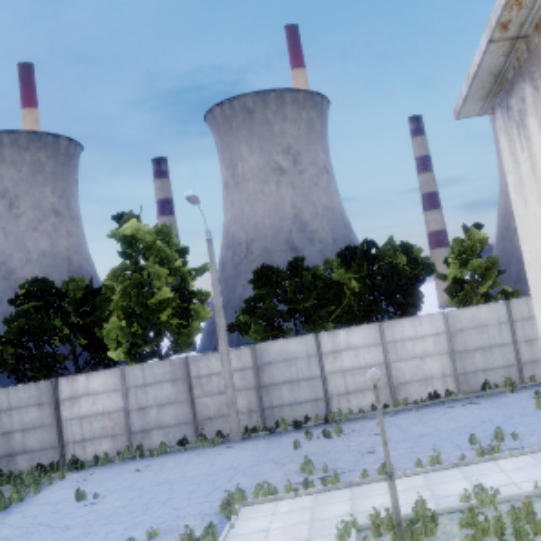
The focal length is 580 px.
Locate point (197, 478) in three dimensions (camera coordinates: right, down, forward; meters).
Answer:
(-2.24, 6.83, 20.92)

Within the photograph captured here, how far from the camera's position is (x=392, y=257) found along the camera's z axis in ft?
99.7

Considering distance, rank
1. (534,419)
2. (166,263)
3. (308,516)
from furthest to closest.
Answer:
(166,263)
(534,419)
(308,516)

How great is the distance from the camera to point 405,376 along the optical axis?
1020 inches

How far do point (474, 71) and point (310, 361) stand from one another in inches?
765

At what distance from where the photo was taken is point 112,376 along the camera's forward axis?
2756 centimetres

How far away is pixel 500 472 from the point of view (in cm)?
1491

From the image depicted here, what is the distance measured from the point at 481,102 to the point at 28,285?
28.8 metres

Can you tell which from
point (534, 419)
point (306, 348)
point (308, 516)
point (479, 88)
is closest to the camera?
point (479, 88)

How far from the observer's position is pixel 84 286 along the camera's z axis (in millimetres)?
35457

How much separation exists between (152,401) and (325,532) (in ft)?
49.2

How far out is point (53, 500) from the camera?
871 inches

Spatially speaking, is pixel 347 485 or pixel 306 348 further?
pixel 306 348

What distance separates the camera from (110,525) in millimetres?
17792

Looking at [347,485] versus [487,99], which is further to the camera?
[347,485]

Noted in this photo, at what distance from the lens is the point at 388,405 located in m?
25.5

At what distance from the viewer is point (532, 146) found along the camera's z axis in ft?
26.6

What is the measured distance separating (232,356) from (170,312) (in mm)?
3506

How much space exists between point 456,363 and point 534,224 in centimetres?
1806

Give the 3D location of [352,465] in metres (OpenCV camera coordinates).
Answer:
(2.66, 5.91, 18.45)

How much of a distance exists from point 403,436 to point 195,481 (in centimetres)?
713

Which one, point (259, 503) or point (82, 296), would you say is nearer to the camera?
point (259, 503)

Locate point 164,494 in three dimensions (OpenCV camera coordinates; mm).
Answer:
(-3108, 6888, 19759)
